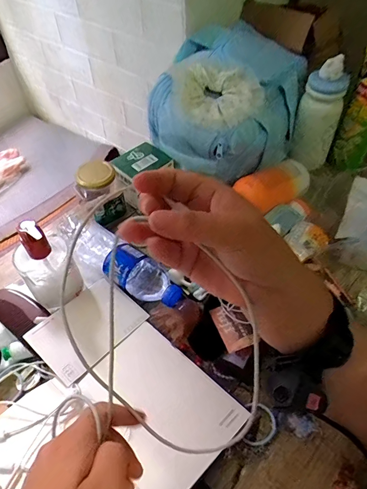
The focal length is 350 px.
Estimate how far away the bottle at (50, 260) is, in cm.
47.4
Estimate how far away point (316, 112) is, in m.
0.60
